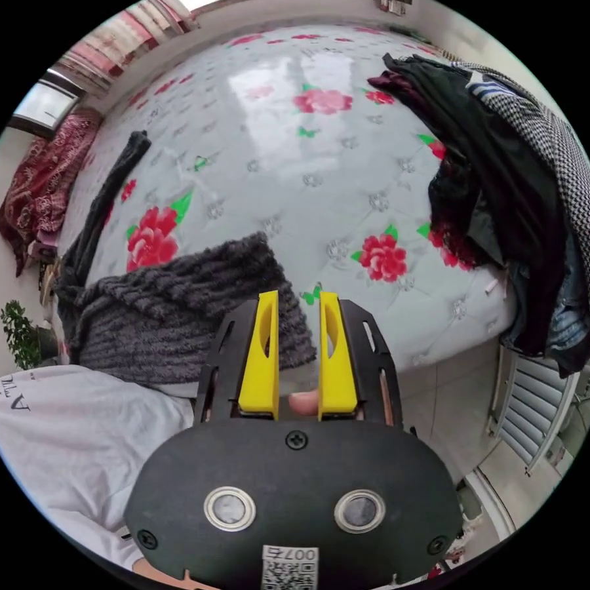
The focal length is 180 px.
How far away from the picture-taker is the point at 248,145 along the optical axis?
11.35 inches

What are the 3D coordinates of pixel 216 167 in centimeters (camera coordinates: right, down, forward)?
(-15.6, -25.6, 29.7)

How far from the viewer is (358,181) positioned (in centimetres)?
25.9

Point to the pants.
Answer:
[171, 305]

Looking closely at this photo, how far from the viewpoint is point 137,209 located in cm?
33.2

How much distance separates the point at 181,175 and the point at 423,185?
48.7 centimetres

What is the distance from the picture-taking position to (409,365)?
9.75 inches

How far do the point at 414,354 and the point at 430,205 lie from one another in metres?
0.25

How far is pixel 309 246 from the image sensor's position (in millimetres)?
268

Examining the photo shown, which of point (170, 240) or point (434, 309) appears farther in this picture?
point (170, 240)

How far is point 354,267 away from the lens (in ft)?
0.85

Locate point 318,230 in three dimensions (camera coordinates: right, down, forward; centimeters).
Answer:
(3.6, -9.7, 26.7)

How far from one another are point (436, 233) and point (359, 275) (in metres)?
0.16

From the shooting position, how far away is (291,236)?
0.27 m

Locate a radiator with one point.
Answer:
(537, 410)

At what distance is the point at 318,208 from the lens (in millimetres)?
267

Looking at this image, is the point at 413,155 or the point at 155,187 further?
the point at 155,187

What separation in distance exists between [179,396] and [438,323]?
0.52m

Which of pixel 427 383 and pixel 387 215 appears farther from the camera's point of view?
pixel 427 383
